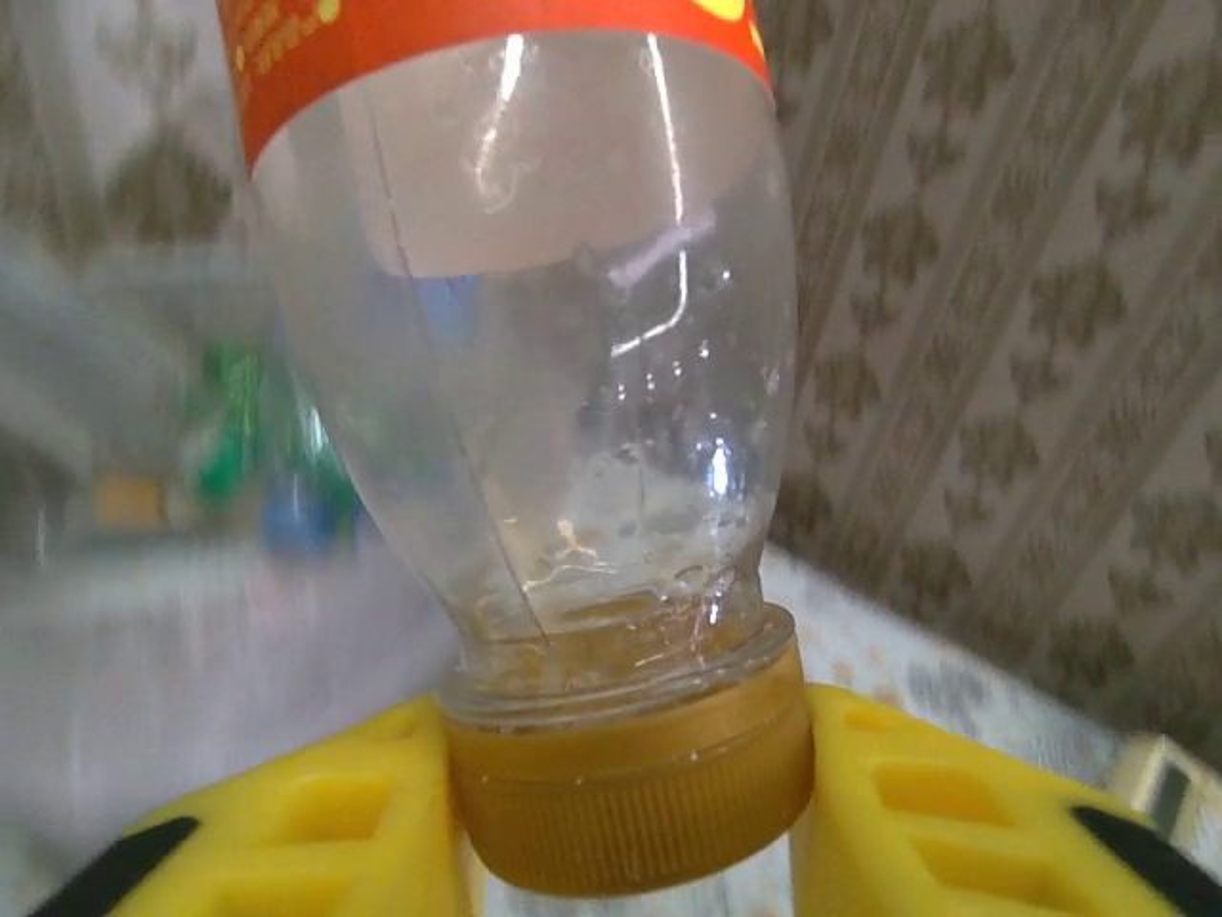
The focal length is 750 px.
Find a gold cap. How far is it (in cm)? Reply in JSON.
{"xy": [652, 801], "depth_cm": 6.8}
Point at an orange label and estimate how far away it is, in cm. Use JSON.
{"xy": [294, 48], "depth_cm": 7.0}
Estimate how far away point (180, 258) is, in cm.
42.5
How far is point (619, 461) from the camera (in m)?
0.074
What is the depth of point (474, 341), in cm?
7.0
